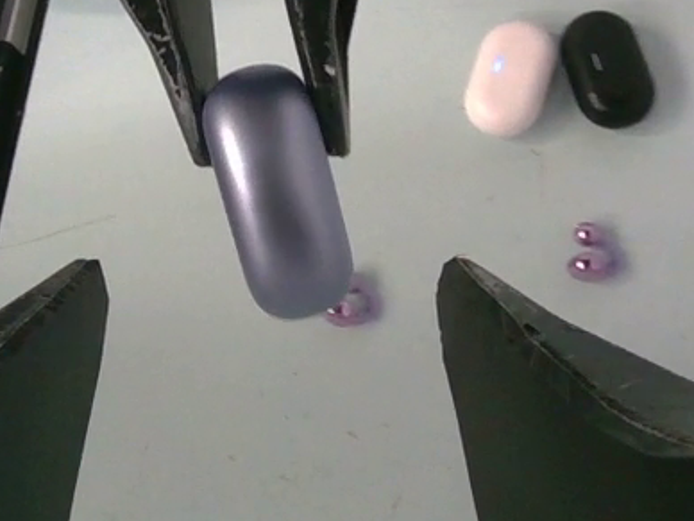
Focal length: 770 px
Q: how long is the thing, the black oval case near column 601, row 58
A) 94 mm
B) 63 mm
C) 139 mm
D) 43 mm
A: B
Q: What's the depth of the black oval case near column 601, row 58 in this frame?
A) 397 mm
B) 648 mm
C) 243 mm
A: A
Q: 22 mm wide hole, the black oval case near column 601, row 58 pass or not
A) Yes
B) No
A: B
